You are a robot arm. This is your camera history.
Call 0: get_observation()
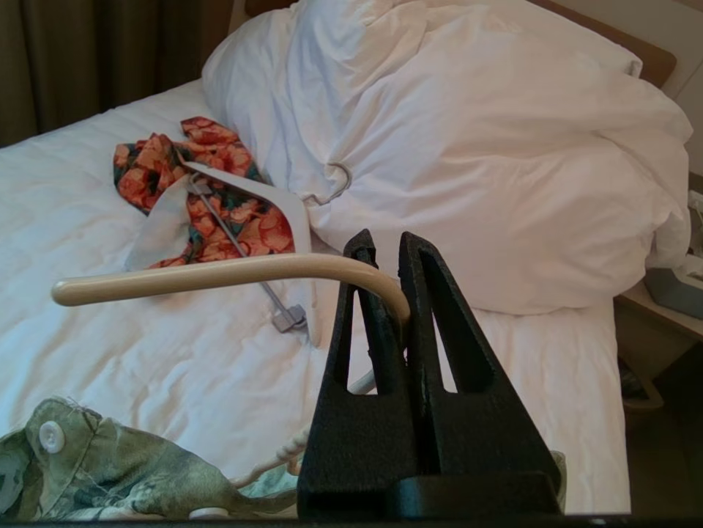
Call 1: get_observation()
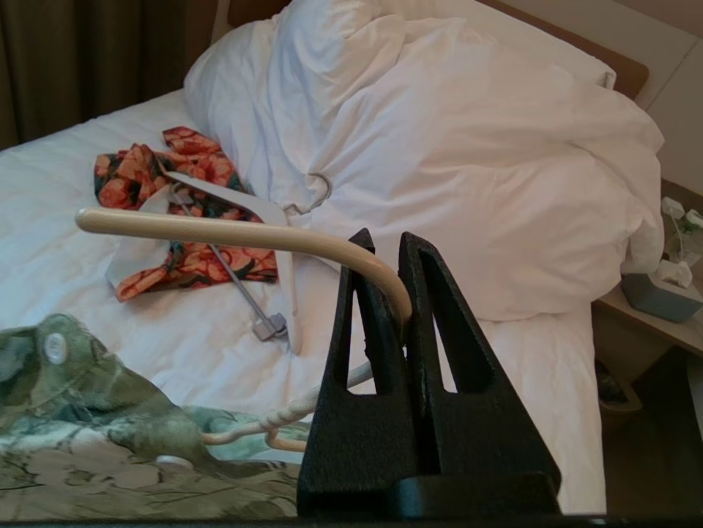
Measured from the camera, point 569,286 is 0.929 m away.
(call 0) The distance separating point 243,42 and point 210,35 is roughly 0.959 m.
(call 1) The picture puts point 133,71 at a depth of 1.804 m.
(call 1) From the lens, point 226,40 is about 1.134 m away.
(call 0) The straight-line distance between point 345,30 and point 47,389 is 0.704 m.
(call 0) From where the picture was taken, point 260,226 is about 0.836 m away.
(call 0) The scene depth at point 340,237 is 0.829 m.
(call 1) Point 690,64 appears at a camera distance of 1.302 m.
